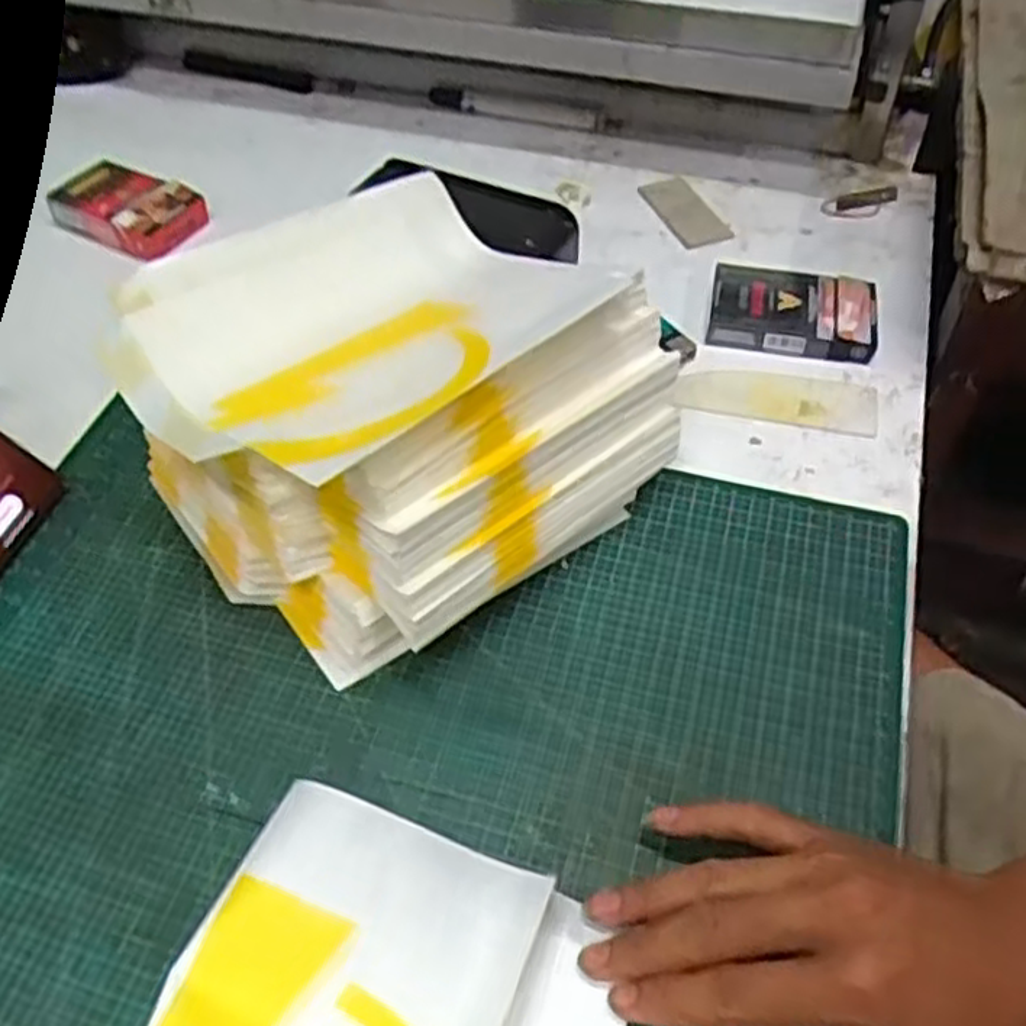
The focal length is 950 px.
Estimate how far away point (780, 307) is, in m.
0.577
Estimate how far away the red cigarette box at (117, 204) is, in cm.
66.1
